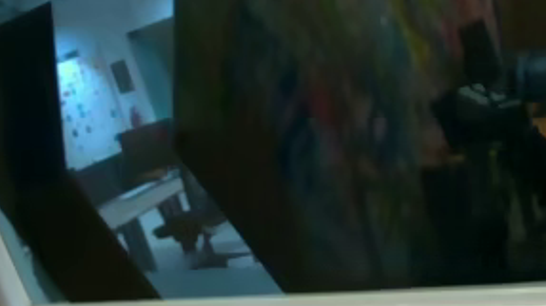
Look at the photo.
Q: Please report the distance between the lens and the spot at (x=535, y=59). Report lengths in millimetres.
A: about 550 mm
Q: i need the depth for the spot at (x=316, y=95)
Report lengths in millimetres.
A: about 672 mm
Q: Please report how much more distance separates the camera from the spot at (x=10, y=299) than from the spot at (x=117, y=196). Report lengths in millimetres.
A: about 152 mm
